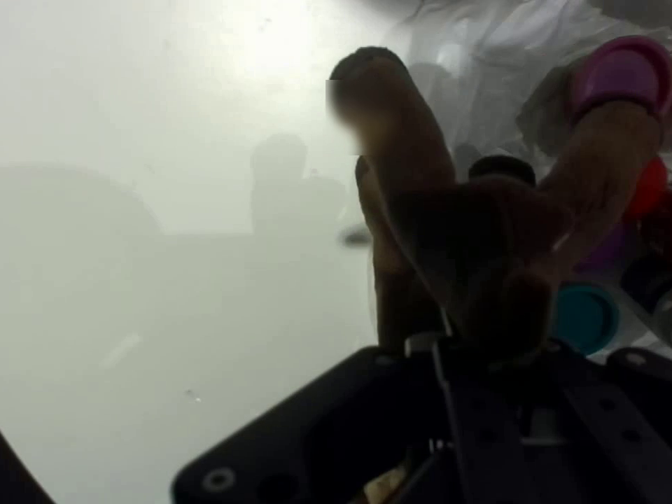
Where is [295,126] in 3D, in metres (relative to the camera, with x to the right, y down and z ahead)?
(-0.026, -0.081, 0.337)

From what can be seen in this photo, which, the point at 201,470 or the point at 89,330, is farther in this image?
the point at 89,330

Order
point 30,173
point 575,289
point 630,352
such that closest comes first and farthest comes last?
point 630,352 < point 575,289 < point 30,173

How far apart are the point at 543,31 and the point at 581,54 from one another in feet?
0.13

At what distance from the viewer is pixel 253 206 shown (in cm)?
36.1

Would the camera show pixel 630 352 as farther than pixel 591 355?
No

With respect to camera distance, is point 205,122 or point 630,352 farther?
point 205,122

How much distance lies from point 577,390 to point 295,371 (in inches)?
12.76

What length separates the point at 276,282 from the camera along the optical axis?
1.244 ft

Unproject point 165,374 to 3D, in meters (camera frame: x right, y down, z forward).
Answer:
(-0.135, 0.097, 0.422)

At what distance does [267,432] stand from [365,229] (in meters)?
0.27

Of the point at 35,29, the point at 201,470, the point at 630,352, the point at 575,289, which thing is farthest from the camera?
the point at 35,29

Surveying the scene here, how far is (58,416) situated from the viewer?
452mm

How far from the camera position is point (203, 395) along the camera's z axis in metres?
0.42

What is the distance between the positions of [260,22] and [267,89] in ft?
0.13

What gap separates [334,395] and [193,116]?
280 millimetres

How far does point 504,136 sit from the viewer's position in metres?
0.30

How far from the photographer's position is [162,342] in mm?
412

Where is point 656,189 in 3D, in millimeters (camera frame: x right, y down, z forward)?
(184, -36, 281)

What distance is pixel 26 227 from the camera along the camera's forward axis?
38.8 cm

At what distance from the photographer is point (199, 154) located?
352mm

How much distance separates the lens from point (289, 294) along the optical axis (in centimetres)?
38.2

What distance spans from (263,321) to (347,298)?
67 millimetres
